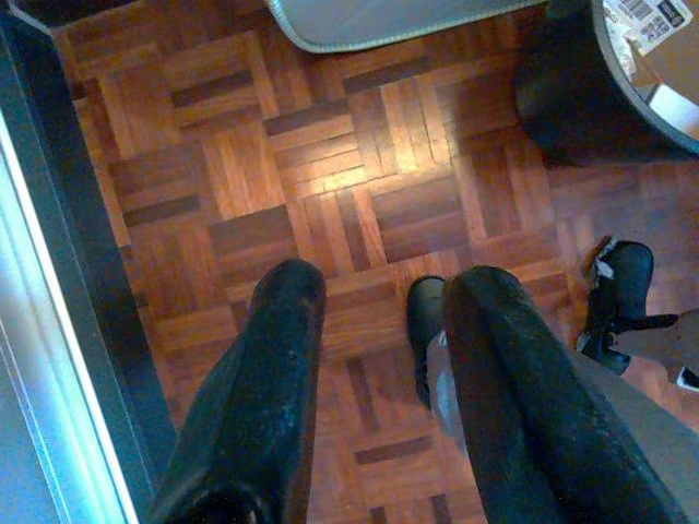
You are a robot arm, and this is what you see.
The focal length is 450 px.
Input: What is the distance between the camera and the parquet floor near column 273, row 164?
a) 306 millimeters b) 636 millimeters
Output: b) 636 millimeters
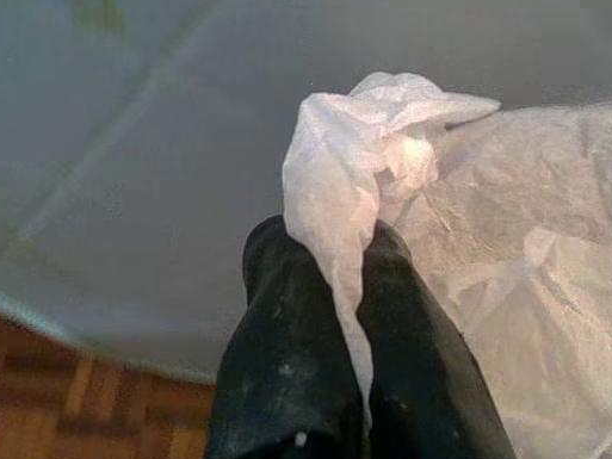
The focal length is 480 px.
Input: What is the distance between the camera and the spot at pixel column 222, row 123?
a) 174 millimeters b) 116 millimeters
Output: a) 174 millimeters
